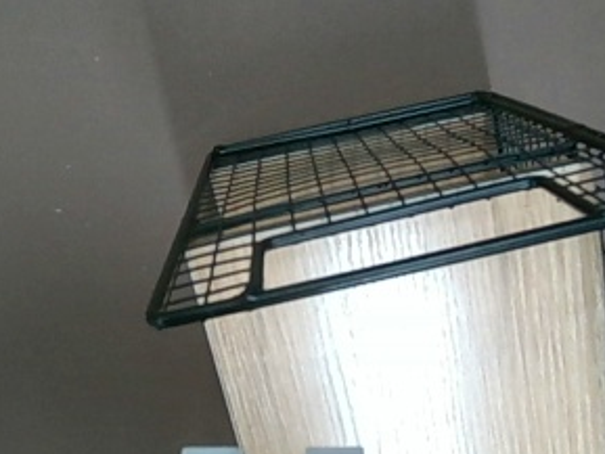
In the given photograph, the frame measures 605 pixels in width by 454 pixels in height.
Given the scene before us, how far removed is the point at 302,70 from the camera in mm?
443

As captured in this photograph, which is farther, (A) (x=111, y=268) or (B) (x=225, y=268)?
(A) (x=111, y=268)

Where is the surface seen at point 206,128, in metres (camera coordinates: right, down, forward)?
(-0.052, -0.052, 0.449)

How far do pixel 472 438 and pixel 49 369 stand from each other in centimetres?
27.1

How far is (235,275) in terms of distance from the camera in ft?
0.812

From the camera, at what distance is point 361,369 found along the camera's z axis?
12.33 inches

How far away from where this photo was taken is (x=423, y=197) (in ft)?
0.909

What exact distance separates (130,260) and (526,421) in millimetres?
245

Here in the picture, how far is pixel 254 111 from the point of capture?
0.448 metres

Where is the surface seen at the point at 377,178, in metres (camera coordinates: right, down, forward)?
(0.029, -0.018, 0.311)

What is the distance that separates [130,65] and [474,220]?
222 mm

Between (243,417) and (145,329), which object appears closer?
(243,417)

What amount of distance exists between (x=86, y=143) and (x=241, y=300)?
0.863 feet

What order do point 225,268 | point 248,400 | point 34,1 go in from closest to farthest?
point 225,268, point 248,400, point 34,1

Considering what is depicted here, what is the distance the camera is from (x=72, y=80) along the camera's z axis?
0.440 m

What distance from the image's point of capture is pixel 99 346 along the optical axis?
0.477m

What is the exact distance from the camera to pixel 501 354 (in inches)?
12.33

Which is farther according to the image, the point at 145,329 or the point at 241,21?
the point at 145,329

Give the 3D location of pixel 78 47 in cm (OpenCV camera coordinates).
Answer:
(-11.6, -9.3, 43.7)

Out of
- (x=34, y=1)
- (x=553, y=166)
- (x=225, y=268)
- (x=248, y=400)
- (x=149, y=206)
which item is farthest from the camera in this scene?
(x=149, y=206)

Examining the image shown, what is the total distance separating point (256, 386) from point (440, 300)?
79mm

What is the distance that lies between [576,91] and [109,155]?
259 millimetres

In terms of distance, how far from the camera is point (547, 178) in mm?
255
